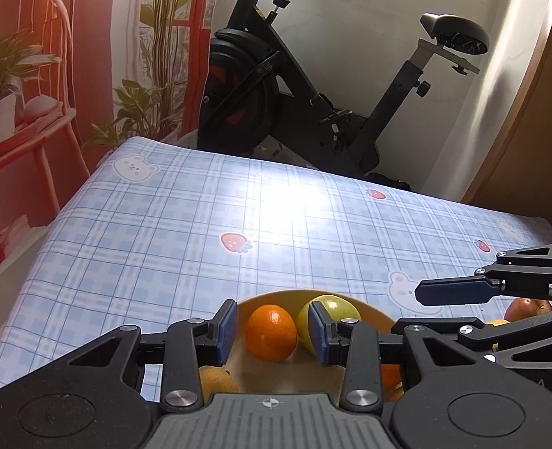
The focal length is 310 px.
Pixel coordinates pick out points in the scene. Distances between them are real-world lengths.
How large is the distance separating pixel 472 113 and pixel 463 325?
1.01 metres

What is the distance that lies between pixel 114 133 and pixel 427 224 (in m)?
0.80

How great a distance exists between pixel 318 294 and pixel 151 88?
2.759ft

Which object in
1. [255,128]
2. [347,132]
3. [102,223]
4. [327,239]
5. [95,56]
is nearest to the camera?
[102,223]

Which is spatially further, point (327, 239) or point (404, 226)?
point (404, 226)

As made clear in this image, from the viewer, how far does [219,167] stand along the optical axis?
0.40 meters

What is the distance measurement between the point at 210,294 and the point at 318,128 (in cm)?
91.5

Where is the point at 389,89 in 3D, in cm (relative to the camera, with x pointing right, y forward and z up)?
(35.3, 85.2, 42.6)

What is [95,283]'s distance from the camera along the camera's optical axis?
0.23 m

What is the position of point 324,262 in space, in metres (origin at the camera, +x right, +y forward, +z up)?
(0.049, 0.306, -0.038)

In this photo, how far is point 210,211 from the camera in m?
0.33

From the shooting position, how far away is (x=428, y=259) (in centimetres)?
34.2

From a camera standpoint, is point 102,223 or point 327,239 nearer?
point 102,223

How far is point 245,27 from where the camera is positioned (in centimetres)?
94.4

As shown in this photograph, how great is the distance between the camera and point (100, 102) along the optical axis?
662 millimetres

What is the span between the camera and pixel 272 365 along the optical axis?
0.669 feet

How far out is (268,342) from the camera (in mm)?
186

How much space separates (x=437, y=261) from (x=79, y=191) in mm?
451

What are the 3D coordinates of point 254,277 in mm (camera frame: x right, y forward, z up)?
(-20, 275, -48)

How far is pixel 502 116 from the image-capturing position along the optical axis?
55.1 cm

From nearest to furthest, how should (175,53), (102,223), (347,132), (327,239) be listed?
1. (102,223)
2. (327,239)
3. (175,53)
4. (347,132)

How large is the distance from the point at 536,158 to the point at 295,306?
654mm

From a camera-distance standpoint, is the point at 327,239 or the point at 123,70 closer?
the point at 327,239
